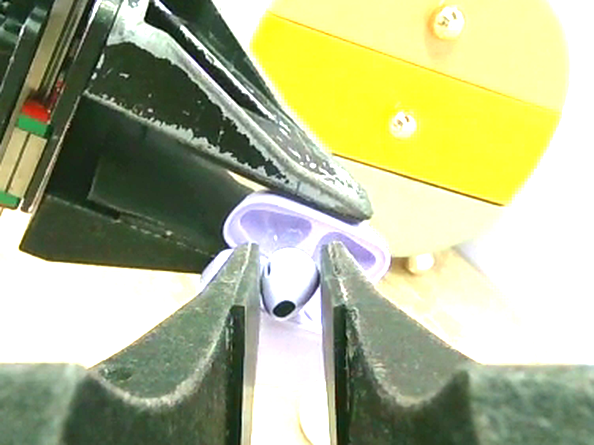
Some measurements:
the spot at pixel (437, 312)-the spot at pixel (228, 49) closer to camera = The spot at pixel (228, 49).
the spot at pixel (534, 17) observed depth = 39.0 centimetres.
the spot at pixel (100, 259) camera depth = 16.7 centimetres.
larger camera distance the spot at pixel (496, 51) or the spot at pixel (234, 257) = The spot at pixel (496, 51).
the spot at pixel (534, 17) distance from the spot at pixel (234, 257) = 33.6 centimetres.
